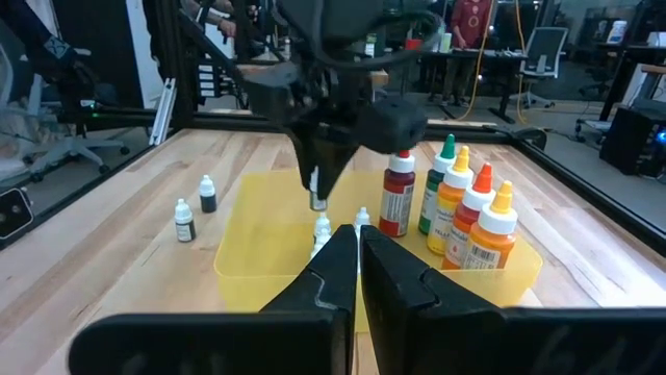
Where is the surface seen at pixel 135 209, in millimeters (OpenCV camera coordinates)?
(-249, 31, 431)

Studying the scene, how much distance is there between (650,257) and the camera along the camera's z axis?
0.386 metres

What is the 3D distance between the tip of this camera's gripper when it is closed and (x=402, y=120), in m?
0.174

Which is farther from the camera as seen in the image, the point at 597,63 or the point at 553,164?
the point at 597,63

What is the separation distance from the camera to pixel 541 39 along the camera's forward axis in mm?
4061

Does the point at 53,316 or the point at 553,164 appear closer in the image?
the point at 53,316

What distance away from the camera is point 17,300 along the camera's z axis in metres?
0.289

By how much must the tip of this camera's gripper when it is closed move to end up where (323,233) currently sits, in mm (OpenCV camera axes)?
(-17, 24, 192)

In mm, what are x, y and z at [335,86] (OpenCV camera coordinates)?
(4, -81, 277)

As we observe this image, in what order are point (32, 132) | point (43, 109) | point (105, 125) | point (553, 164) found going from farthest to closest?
point (32, 132), point (43, 109), point (105, 125), point (553, 164)

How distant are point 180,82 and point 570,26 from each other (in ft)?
16.265

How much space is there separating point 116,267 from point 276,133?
465mm

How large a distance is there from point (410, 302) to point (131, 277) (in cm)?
33.7

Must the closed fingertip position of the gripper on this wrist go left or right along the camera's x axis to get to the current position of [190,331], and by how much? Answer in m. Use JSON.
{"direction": "left", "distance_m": 0.025}

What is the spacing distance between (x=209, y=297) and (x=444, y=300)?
0.286 metres

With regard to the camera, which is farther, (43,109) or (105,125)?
(43,109)

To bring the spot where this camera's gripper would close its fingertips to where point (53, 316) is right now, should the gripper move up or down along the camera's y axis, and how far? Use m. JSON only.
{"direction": "down", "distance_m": 0.089}

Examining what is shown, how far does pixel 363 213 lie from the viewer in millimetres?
362

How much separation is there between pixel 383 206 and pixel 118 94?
3.079 meters

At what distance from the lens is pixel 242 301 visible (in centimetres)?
24.4

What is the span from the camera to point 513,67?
420.0cm

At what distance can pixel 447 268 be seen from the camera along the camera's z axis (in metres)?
0.336

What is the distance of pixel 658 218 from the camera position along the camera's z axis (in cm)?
223.8

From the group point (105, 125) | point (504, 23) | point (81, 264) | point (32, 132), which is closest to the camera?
point (81, 264)

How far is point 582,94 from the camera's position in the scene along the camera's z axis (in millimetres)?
4544

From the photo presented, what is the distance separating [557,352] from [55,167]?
3.220 meters

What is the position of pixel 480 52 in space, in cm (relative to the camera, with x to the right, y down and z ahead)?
(171.3, -151.9, 384.6)
